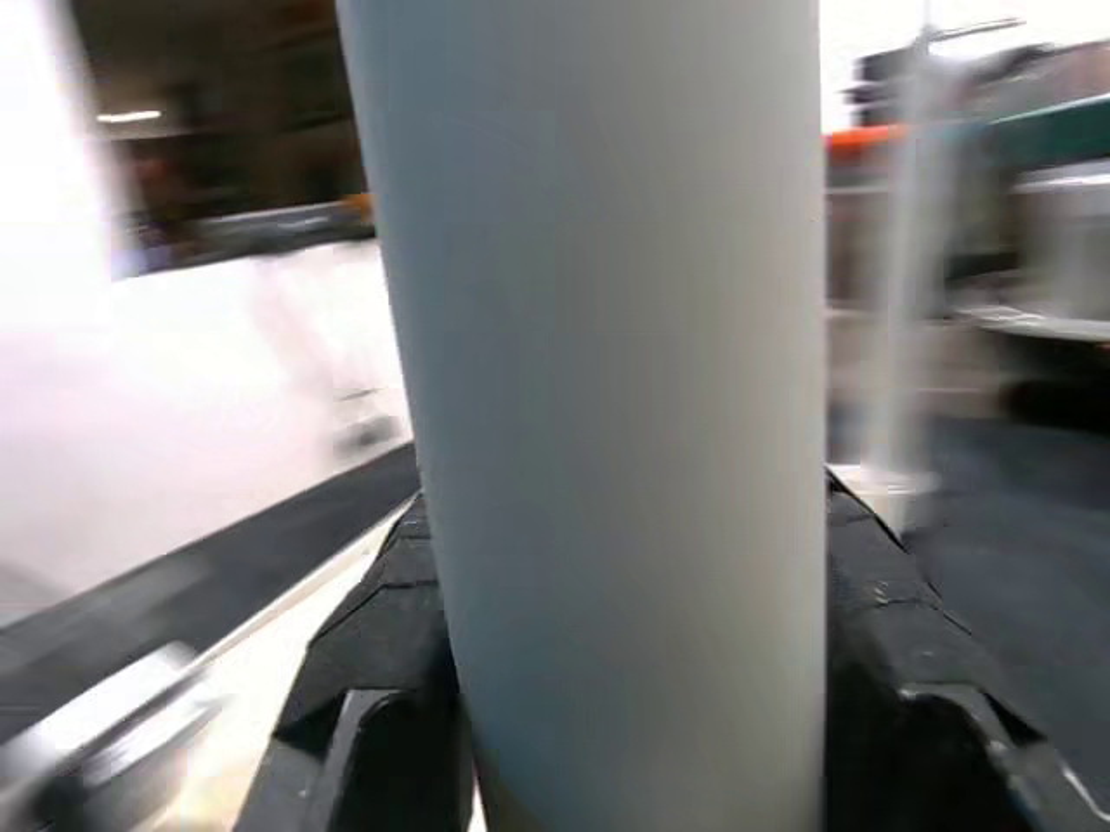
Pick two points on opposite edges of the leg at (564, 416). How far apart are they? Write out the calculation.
Real span ≈ 3.6 cm
Edge pixels: (413, 416), (822, 416)
Span in the image = 822 − 413 = 409 px
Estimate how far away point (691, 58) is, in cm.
5.1
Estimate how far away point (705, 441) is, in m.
0.056
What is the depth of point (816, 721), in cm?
6.2
